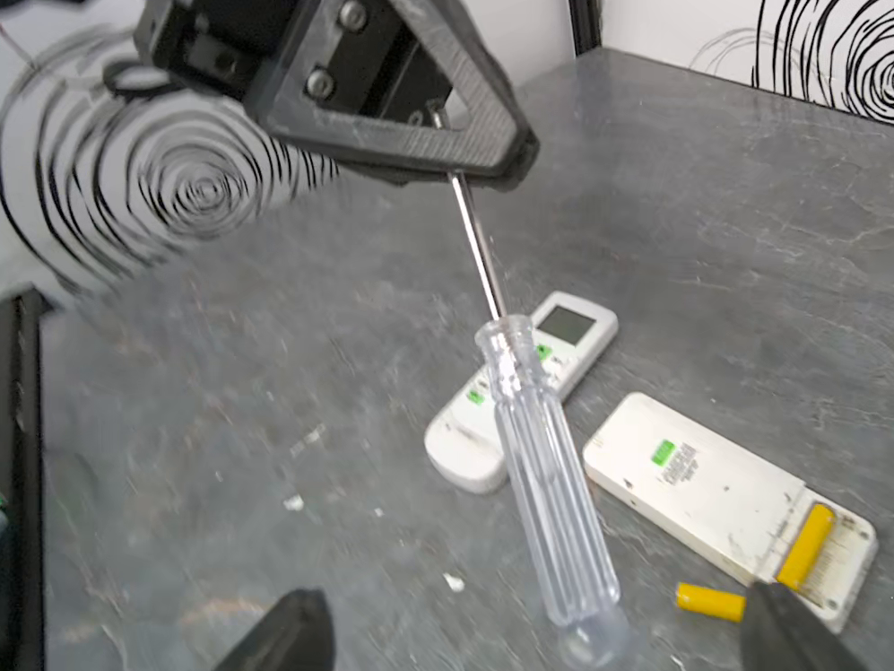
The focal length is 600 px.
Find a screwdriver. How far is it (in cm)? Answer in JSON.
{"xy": [562, 526], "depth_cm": 13.4}
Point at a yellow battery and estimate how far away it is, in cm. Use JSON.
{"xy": [699, 600], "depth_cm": 27.1}
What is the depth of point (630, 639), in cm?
27.3
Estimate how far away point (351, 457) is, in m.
0.38
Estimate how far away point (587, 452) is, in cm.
33.1
